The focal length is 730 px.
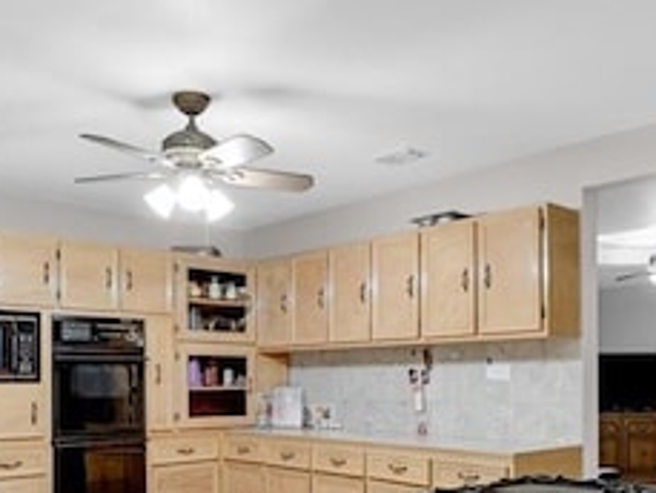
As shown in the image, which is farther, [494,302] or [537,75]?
[494,302]

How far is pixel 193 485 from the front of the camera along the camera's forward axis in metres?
4.96

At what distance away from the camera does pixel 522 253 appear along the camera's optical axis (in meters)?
4.01

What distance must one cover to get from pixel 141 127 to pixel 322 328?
2.00m

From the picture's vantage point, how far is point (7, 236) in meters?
4.48

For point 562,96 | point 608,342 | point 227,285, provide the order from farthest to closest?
point 608,342
point 227,285
point 562,96

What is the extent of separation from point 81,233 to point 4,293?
3.24 ft

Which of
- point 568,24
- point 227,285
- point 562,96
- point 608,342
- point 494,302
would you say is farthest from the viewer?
point 608,342

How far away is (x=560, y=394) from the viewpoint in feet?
13.2

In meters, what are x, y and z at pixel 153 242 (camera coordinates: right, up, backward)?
(-1.35, -0.02, -5.70)

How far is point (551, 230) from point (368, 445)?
1609mm

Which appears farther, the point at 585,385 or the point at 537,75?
the point at 585,385

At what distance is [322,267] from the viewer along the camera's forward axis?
5.14m

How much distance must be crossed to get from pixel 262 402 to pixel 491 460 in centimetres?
234

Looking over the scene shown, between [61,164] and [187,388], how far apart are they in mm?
1771

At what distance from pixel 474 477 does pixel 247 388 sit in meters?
2.33

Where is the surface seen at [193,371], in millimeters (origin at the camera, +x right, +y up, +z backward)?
(-988, -950, -5245)

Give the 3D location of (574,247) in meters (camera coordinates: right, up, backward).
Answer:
(1.36, -0.05, -4.07)

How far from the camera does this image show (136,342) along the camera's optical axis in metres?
4.85

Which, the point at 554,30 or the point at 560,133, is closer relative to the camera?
the point at 554,30

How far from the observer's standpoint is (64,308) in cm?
464

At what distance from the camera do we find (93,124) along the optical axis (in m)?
3.64

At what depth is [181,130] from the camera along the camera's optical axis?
3400mm
